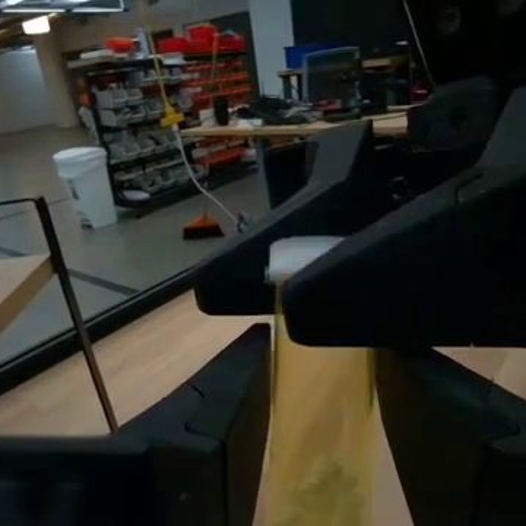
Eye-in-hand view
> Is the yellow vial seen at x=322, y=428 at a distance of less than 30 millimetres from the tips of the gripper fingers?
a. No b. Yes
b. Yes
